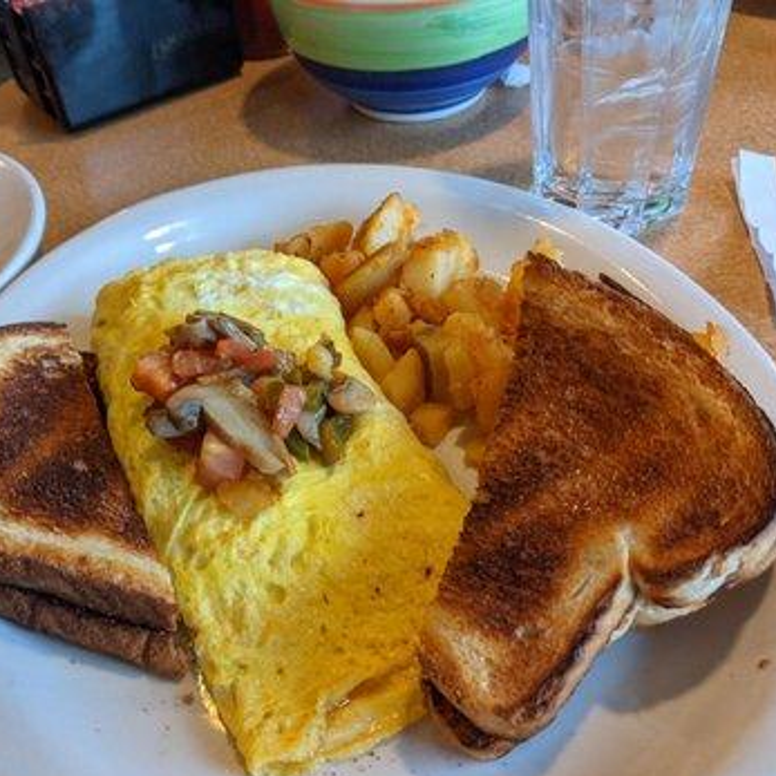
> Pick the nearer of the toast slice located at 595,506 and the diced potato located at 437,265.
The toast slice
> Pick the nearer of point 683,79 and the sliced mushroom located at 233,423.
The sliced mushroom located at 233,423
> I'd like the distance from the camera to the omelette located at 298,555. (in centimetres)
47.8 centimetres
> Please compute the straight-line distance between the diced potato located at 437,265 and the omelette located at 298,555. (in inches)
4.8 inches
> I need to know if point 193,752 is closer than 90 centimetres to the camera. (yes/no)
Yes
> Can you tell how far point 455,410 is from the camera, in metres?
0.532 metres
